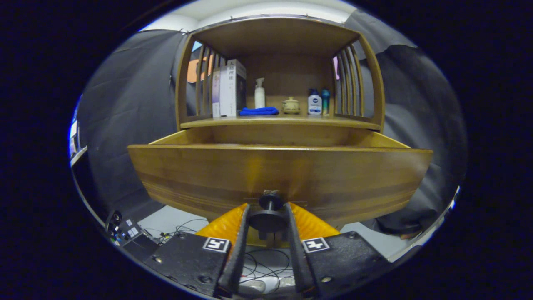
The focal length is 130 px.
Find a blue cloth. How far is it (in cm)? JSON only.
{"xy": [267, 111], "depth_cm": 47.7}
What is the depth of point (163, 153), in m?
0.132
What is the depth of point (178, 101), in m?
0.286
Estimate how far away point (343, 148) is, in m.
0.122
